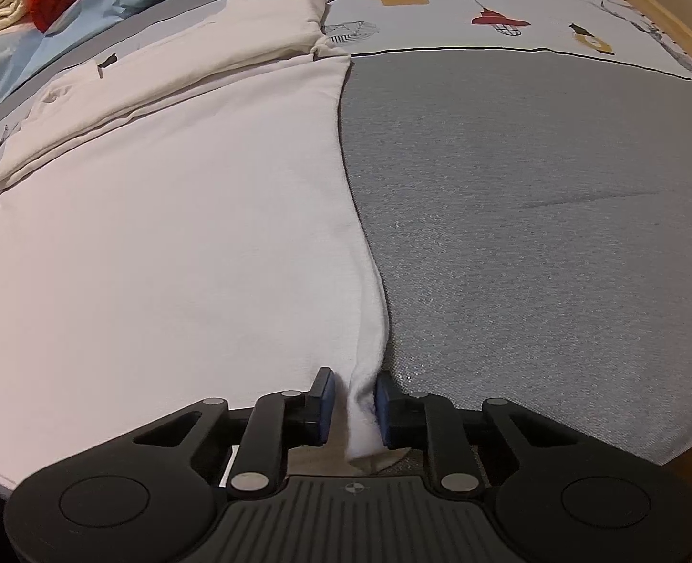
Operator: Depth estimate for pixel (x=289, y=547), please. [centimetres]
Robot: 4.1 cm.
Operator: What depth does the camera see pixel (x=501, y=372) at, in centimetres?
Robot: 16.0 cm.
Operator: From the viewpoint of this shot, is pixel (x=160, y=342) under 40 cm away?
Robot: Yes.
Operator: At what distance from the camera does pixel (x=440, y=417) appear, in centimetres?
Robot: 8.4 cm.
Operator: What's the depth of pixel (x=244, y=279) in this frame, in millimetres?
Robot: 196 mm.
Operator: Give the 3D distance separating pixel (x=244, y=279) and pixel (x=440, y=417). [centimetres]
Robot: 14.3 cm.
